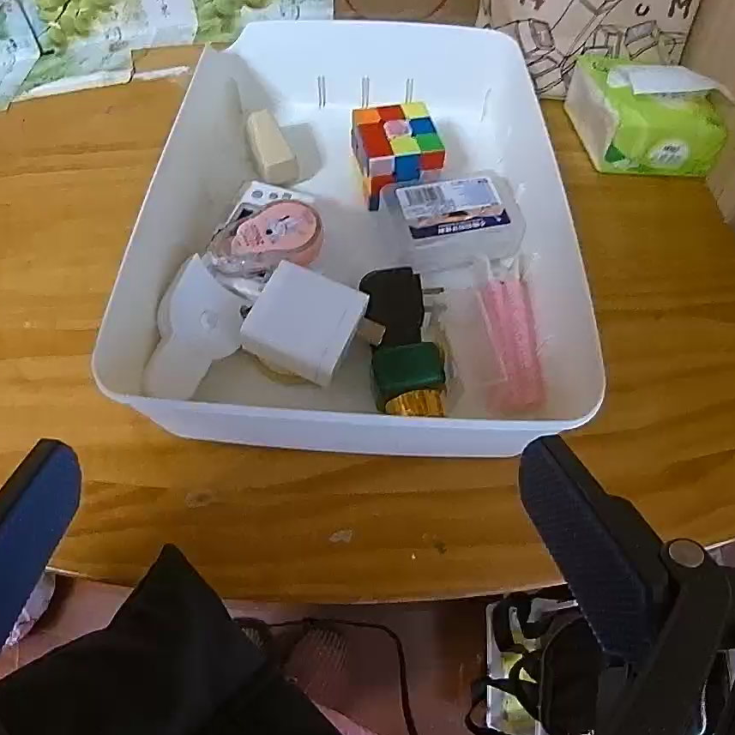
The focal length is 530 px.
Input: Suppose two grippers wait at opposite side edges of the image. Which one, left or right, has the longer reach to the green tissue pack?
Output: left
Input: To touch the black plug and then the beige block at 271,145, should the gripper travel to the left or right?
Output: left
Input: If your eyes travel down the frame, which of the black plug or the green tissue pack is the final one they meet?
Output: the black plug
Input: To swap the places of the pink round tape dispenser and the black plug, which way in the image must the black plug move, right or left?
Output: left
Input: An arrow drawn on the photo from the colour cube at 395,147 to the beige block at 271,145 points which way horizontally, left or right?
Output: left
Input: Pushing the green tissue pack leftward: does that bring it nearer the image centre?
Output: yes
